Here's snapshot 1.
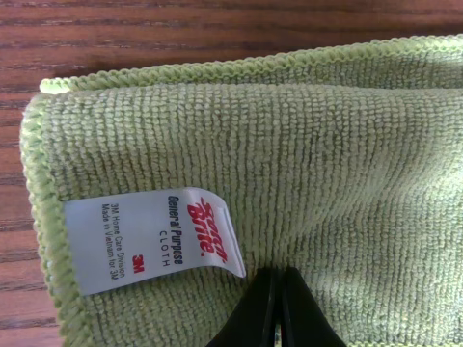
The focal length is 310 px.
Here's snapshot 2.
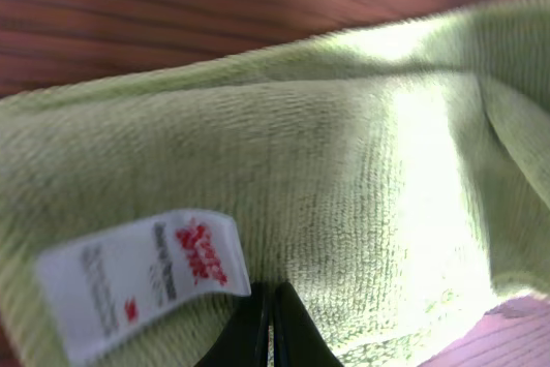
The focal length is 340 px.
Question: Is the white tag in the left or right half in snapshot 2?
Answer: Left

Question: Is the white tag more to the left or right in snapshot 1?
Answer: Left

